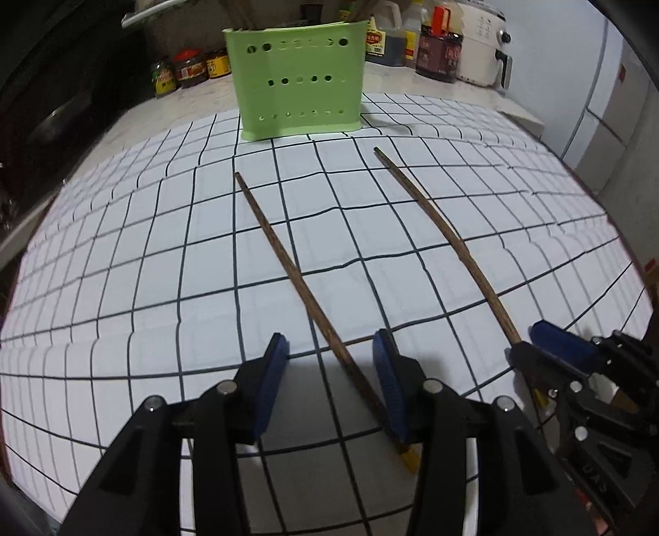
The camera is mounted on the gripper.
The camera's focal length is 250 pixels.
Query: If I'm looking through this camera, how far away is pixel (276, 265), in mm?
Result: 155
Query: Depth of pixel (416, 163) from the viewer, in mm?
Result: 219
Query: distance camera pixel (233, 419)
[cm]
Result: 6.7
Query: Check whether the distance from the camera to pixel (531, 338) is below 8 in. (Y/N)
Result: Y
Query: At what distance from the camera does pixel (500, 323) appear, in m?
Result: 0.134
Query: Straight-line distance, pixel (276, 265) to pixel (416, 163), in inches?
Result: 6.7
